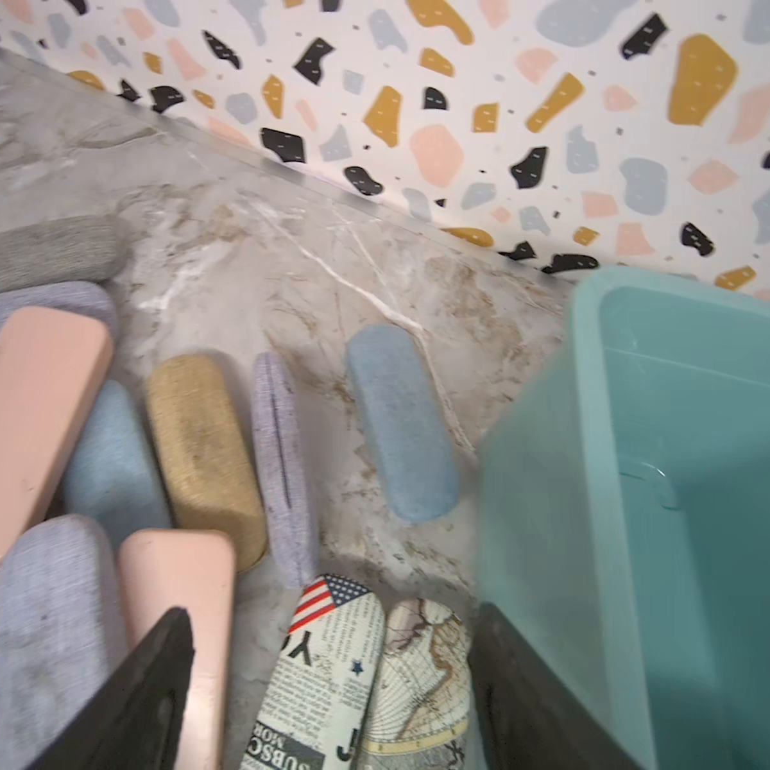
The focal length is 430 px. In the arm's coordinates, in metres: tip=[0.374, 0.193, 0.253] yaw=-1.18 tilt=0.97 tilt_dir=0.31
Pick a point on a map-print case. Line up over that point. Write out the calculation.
Map-print case: pixel (419, 667)
Where the gripper would land: (295, 636)
Gap right in the picture ≈ 0.078 m
Gap up in the picture ≈ -0.015 m
Picture right, in the arm's axes = (cos(yaw), sin(yaw)) = (cos(-1.18), sin(-1.18)) = (0.381, -0.925)
Picture up, in the arm's axes = (-sin(yaw), cos(yaw)) = (0.925, 0.381)
Move = gap right * picture right + gap up * picture up = 0.078 * (0.381, -0.925) + (-0.015) * (0.925, 0.381) = (0.016, -0.078) m
Goal = tip + move = (0.374, 0.193) + (0.016, -0.078) = (0.390, 0.115) m
Length of the move = sqrt(0.016^2 + (-0.078)^2) = 0.080 m
Lined up before moving (within 0.02 m)? 0.080 >= 0.02, so no
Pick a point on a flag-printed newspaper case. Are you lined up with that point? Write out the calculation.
Flag-printed newspaper case: pixel (325, 674)
Where the gripper would land: (295, 636)
Gap right in the picture ≈ 0.019 m
Gap up in the picture ≈ -0.019 m
Picture right, in the arm's axes = (cos(yaw), sin(yaw)) = (cos(-1.18), sin(-1.18)) = (0.381, -0.925)
Picture up, in the arm's axes = (-sin(yaw), cos(yaw)) = (0.925, 0.381)
Move = gap right * picture right + gap up * picture up = 0.019 * (0.381, -0.925) + (-0.019) * (0.925, 0.381) = (-0.010, -0.025) m
Goal = tip + move = (0.374, 0.193) + (-0.010, -0.025) = (0.364, 0.168) m
Length of the move = sqrt((-0.010)^2 + (-0.025)^2) = 0.027 m
Lined up (within 0.02 m)? 0.027 >= 0.02, so no
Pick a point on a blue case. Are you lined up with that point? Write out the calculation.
Blue case: pixel (400, 425)
Where the gripper would land: (295, 636)
Gap right in the picture ≈ 0.072 m
Gap up in the picture ≈ 0.133 m
Picture right, in the arm's axes = (cos(yaw), sin(yaw)) = (cos(-1.18), sin(-1.18)) = (0.381, -0.925)
Picture up, in the arm's axes = (-sin(yaw), cos(yaw)) = (0.925, 0.381)
Move = gap right * picture right + gap up * picture up = 0.072 * (0.381, -0.925) + 0.133 * (0.925, 0.381) = (0.150, -0.016) m
Goal = tip + move = (0.374, 0.193) + (0.150, -0.016) = (0.524, 0.177) m
Length of the move = sqrt(0.150^2 + (-0.016)^2) = 0.151 m
Lined up (within 0.02 m)? 0.151 >= 0.02, so no
